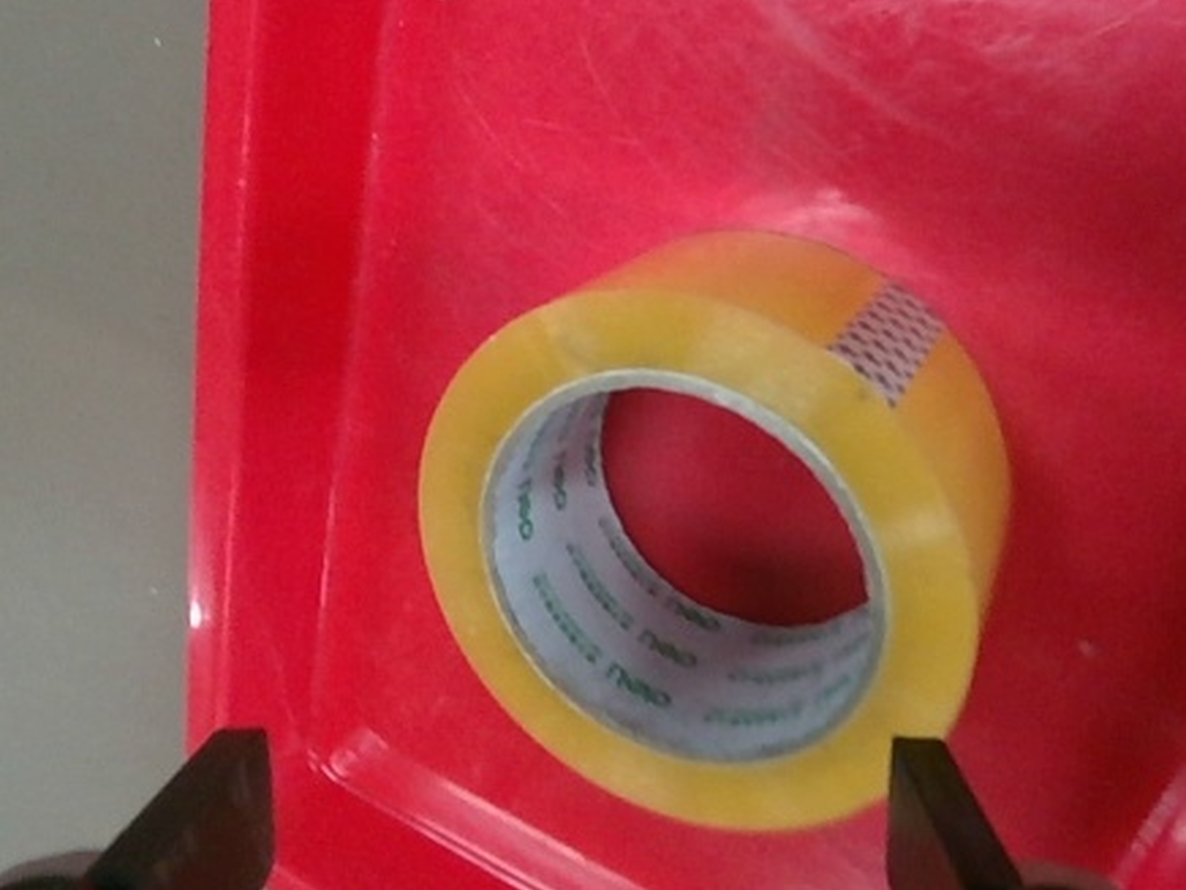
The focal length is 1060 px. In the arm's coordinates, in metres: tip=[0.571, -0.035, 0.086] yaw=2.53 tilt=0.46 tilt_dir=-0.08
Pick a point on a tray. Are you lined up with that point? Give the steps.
Tray: pixel (602, 47)
Going straight down, the gripper lands at: (760, 516)
Offset right in the picture ≈ -0.035 m
Offset up in the picture ≈ 0.102 m
Picture right, in the arm's axes = (cos(yaw), sin(yaw)) = (cos(2.53), sin(2.53)) = (-0.819, 0.574)
Picture up, in the arm's axes = (-sin(yaw), cos(yaw)) = (-0.574, -0.819)
Move = offset right · picture right + offset up · picture up = -0.035 · (-0.819, 0.574) + 0.102 · (-0.574, -0.819) = (-0.030, -0.104) m
Goal = tip + move = (0.571, -0.035) + (-0.030, -0.104) = (0.541, -0.139) m
Distance to move = √((-0.030)² + (-0.104)²) = 0.108 m
Lined up (within 0.02 m)? 0.108 ≥ 0.02, so no
